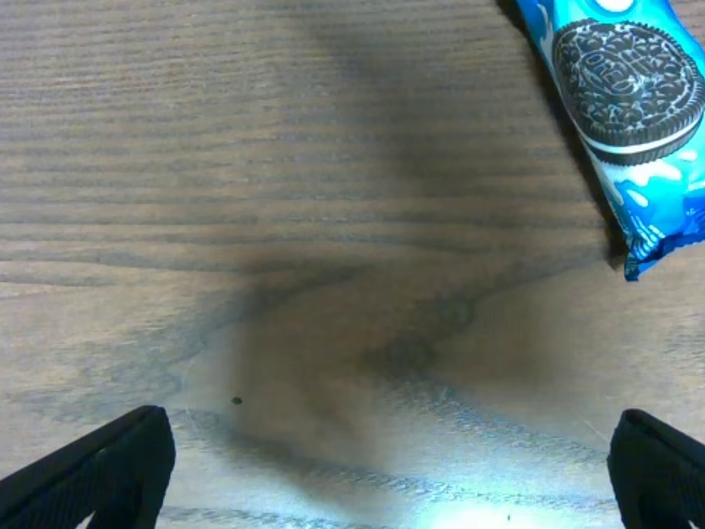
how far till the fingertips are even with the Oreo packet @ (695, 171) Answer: 55 mm
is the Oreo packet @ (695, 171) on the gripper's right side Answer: yes
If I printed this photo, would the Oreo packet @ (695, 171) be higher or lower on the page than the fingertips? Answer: higher
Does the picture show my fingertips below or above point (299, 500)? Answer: above
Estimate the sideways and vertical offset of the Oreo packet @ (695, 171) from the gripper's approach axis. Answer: right: 84 mm / up: 39 mm
